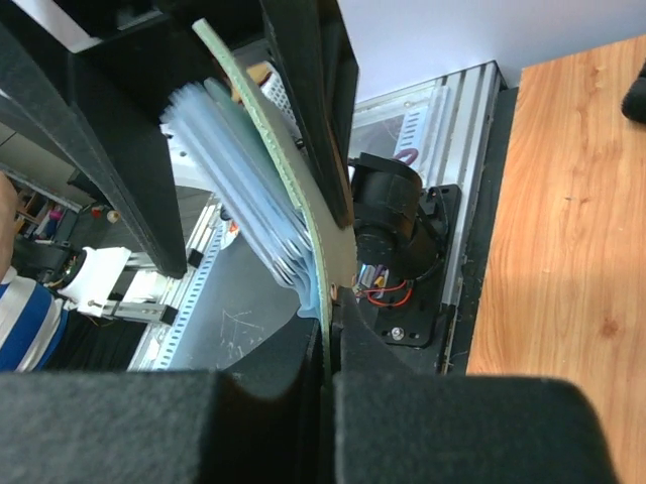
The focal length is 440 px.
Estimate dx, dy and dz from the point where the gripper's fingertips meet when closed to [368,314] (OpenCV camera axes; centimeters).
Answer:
(5.0, 6.4, 34.8)

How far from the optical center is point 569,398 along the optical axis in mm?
32

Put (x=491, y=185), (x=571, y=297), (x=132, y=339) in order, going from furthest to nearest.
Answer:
(x=132, y=339), (x=491, y=185), (x=571, y=297)

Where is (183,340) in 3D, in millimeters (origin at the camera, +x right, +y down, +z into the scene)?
(-223, 158, 714)

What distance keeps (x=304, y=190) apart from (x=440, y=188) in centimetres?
41.6

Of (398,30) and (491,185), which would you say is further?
(398,30)

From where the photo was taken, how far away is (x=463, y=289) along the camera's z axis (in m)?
0.45

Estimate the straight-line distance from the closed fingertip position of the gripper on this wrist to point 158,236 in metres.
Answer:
0.07

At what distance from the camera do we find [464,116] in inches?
22.27

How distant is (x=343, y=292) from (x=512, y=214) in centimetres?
37.3

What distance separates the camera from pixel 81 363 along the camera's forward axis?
95.5 centimetres

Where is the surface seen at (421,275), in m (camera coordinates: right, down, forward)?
(0.106, 0.036, 0.458)

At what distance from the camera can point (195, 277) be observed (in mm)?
789

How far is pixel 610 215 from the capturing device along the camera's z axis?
380 millimetres

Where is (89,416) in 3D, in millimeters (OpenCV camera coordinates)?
(-17, 13, 33)

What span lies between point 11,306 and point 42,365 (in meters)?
0.14

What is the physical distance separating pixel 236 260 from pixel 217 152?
1.995ft

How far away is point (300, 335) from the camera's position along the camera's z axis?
0.10 m

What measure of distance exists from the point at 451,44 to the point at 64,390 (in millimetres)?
647

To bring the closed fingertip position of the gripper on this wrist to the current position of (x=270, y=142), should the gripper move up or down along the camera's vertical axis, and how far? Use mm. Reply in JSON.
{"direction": "up", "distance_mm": 47}

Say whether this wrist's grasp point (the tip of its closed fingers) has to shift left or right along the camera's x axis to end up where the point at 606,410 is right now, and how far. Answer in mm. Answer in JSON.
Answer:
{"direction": "right", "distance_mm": 209}

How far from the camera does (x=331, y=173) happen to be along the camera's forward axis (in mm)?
139

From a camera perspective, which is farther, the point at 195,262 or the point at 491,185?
the point at 195,262

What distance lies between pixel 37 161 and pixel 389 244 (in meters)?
4.22

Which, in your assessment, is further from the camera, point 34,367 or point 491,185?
point 34,367

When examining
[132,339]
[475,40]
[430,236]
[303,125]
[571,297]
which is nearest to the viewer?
[303,125]

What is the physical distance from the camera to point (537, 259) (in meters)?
0.40
